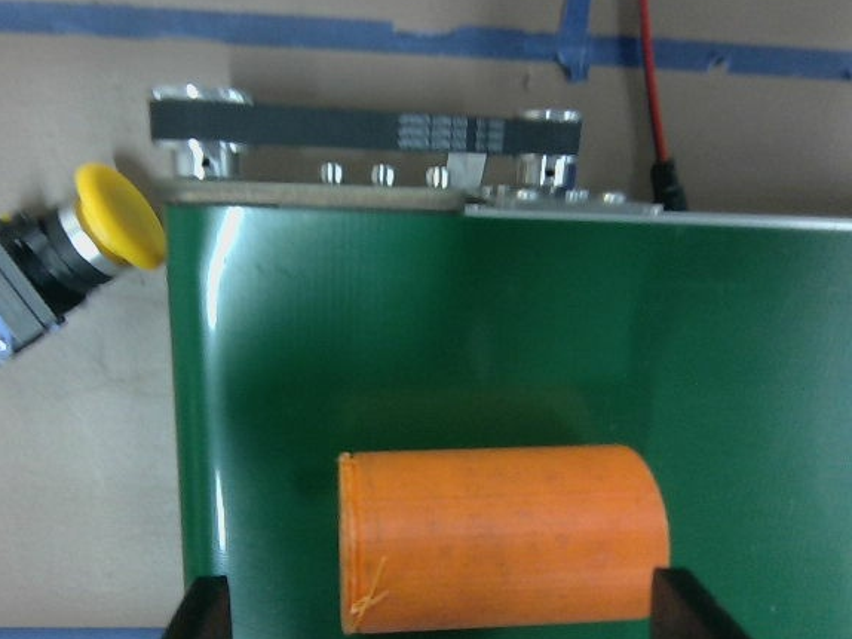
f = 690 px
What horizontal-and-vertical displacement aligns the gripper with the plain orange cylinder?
Translate 0.7 centimeters right and 0.9 centimeters up.
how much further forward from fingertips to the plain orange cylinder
0.6 centimeters in the pointing direction.
